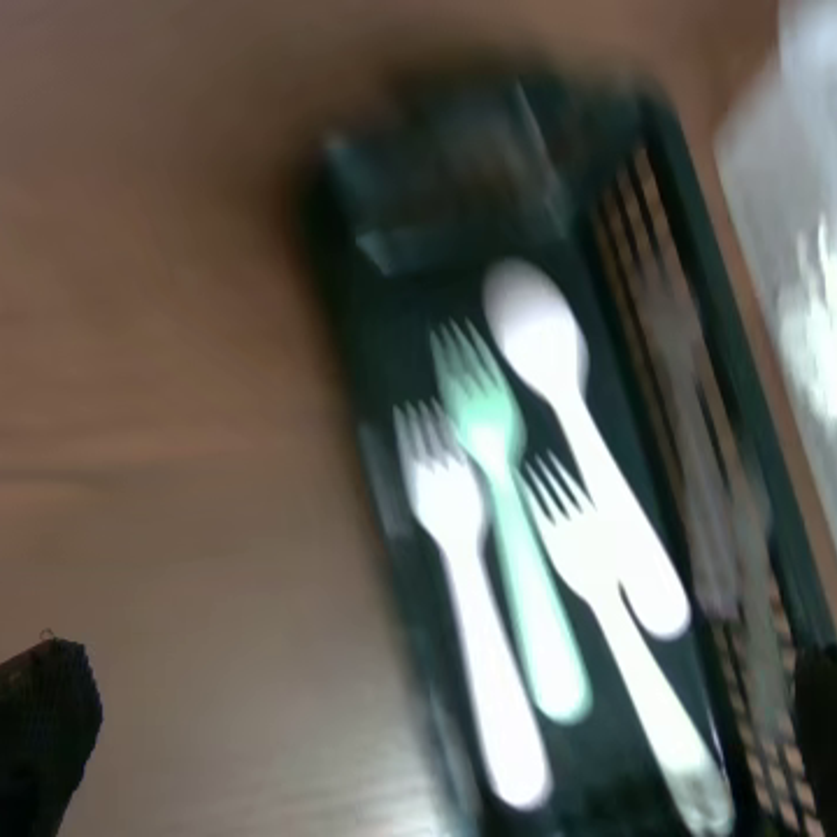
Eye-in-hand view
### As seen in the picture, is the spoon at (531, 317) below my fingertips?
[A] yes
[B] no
B

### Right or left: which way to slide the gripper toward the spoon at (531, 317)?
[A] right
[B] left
A

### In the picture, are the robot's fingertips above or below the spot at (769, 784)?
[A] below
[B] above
B

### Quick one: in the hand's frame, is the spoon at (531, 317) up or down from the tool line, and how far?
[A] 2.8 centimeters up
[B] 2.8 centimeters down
B

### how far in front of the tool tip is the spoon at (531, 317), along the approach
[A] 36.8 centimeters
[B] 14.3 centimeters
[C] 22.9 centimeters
C

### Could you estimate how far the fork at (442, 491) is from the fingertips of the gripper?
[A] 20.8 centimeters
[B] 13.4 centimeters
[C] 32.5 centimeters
A

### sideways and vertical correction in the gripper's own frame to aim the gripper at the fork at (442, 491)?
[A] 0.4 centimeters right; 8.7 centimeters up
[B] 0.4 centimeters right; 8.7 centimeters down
B

